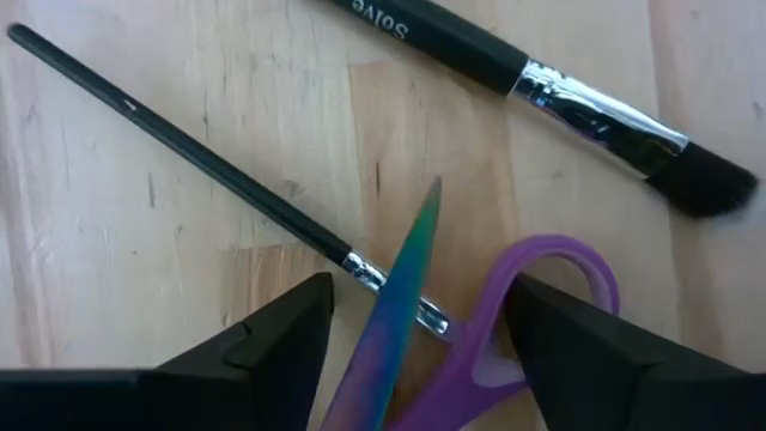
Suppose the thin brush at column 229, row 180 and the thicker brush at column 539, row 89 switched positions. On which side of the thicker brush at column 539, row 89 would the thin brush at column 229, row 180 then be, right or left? right
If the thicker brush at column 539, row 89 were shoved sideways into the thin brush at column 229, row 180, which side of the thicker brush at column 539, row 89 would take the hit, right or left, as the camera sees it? left
